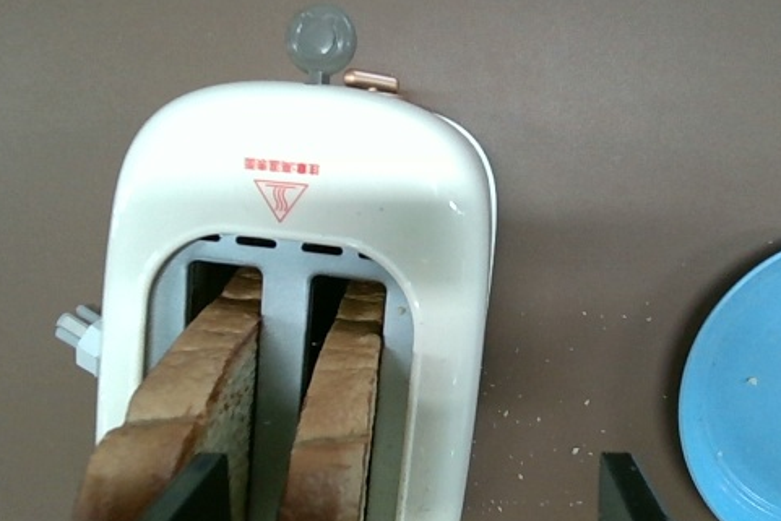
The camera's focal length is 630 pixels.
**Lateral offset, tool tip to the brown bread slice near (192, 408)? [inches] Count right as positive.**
-2

